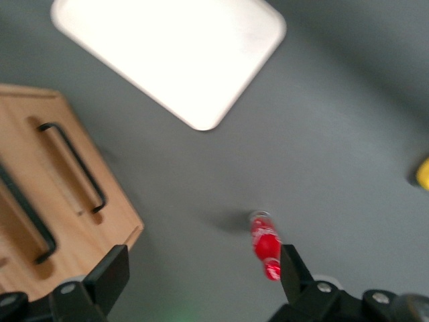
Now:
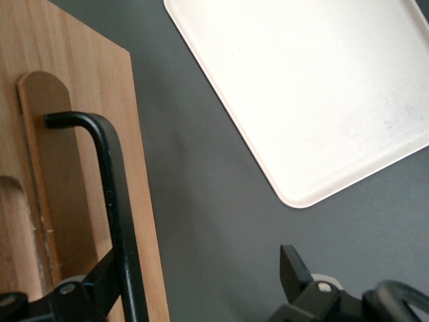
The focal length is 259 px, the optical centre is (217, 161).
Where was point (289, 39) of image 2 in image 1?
[146, 19]
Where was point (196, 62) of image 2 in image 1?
[92, 60]
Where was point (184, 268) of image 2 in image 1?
[150, 207]
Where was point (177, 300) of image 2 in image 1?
[156, 231]
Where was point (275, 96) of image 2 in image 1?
[154, 61]
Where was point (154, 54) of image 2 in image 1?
[60, 66]
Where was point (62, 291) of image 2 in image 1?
on the gripper
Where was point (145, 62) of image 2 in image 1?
[57, 74]
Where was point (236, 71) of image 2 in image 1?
[121, 55]
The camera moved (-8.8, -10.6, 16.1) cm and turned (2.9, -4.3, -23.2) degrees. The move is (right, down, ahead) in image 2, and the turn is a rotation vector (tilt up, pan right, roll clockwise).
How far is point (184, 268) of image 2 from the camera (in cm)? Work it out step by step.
In image 1: (150, 207)
Lens distortion: small
With the camera's turn undone = (150, 207) rotated by (-2.9, 4.3, 23.2) degrees = (154, 193)
Parallax in y = 193 − 268 = -75 px
Pixels from centre = 193 − 161 = 32 px
Depth = (focal length × move down − pixels from centre × move ahead) / parallax = (259 × (-10.6) − 32 × 16.1) / (-75) = (-2745.4 − 515.2) / (-75) = -3260.6 / (-75) = 43.5 cm
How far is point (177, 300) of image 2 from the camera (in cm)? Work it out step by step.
In image 1: (156, 231)
Lens distortion: small
With the camera's turn undone = (156, 231) rotated by (-2.9, 4.3, 23.2) degrees = (150, 218)
Parallax in y = 218 − 300 = -82 px
Pixels from centre = 218 − 161 = 57 px
Depth = (focal length × move down − pixels from centre × move ahead) / parallax = (259 × (-10.6) − 57 × 16.1) / (-82) = (-2745.4 − 917.7) / (-82) = -3663.1 / (-82) = 44.7 cm
